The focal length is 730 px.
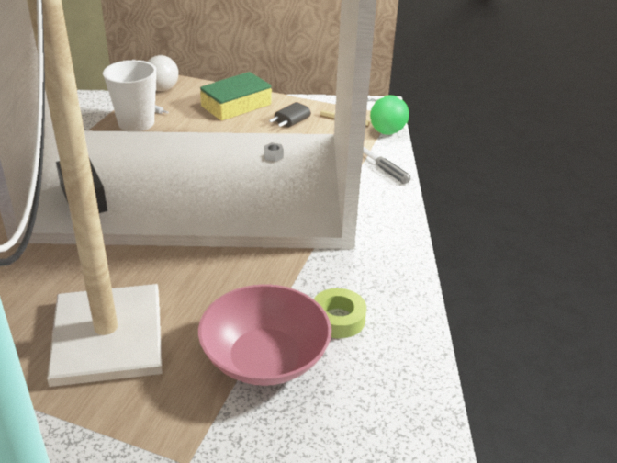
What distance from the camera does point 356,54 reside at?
726 mm

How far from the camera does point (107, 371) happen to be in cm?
69.0

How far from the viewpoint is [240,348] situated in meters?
0.733

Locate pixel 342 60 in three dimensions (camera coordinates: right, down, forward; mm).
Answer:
(42, -214, 915)

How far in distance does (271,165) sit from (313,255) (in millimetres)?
181

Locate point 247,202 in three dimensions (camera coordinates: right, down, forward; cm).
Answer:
(-7.7, -3.6, 91.7)

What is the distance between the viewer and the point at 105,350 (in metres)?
0.709

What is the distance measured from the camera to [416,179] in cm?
100.1

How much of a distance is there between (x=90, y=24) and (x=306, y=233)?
2.044 m

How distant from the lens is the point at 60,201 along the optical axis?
90.7 centimetres

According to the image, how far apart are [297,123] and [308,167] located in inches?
5.87

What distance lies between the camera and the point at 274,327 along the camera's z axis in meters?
0.757

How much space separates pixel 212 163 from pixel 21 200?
25.7cm

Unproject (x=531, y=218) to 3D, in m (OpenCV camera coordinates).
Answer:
(0.694, -0.042, 2.323)

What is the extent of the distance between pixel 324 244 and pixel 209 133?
0.291m

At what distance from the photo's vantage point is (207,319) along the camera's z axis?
72.1cm

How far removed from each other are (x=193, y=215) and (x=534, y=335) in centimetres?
127.8

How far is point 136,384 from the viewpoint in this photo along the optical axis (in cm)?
69.6
